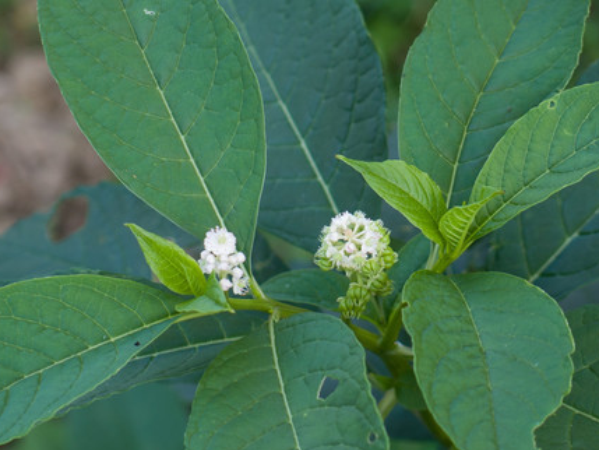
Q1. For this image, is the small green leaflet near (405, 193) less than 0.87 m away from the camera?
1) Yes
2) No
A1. 1)

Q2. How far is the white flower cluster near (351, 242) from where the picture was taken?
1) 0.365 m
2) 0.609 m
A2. 1)

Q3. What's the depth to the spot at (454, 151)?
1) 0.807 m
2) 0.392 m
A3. 2)

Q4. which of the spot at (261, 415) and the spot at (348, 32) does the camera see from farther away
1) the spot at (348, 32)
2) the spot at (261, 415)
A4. 1)

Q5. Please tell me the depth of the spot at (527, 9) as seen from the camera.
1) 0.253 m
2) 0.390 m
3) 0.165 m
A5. 2)

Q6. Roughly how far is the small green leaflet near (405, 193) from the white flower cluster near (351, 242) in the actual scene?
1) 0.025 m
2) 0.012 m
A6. 1)

